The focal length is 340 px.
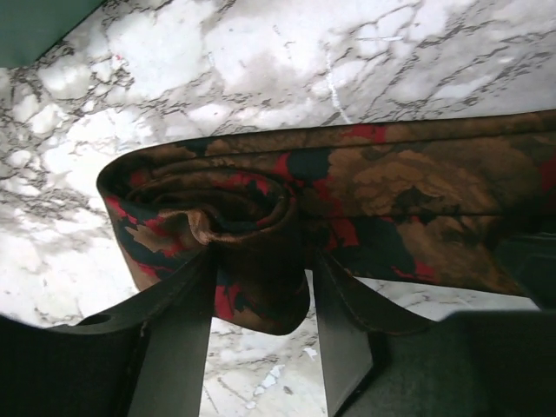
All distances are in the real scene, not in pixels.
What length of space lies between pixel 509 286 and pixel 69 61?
0.820 ft

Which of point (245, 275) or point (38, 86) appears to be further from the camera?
point (38, 86)

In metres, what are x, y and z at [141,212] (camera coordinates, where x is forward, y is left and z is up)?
(0.134, 0.055, 0.000)

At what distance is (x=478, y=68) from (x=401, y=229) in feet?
0.227

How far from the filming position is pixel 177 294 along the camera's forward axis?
0.304 feet

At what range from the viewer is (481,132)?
0.420ft

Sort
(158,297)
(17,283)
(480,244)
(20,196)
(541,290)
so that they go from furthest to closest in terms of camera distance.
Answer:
1. (17,283)
2. (20,196)
3. (480,244)
4. (541,290)
5. (158,297)

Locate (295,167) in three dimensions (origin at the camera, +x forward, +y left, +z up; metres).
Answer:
(0.152, -0.007, 0.020)

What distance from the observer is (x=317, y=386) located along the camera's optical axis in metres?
0.206

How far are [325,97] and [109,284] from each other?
19.6cm

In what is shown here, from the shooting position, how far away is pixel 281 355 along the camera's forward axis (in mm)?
208

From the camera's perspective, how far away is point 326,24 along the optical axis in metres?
0.140

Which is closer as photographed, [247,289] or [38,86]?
[247,289]

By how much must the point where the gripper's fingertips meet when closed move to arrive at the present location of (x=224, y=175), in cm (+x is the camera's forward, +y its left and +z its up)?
(1.2, 2.0, 3.6)

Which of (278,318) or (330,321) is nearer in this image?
(330,321)

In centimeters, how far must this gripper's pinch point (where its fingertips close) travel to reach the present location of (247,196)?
2.9

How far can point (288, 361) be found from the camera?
0.681 feet

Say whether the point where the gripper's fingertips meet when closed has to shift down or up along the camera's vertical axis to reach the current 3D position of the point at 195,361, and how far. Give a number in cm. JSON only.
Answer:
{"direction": "down", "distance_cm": 2.9}

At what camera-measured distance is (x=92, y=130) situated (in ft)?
0.659

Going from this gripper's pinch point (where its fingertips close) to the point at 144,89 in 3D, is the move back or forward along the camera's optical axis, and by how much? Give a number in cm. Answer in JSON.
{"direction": "forward", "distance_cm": 3.1}

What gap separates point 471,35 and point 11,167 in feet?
0.933

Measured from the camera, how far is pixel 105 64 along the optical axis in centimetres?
18.3

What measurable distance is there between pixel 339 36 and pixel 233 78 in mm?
52

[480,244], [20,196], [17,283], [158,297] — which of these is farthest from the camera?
[17,283]

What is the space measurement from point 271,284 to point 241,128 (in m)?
0.079

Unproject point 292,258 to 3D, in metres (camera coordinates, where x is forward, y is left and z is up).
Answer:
(0.139, -0.005, -0.019)

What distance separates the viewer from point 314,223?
162mm
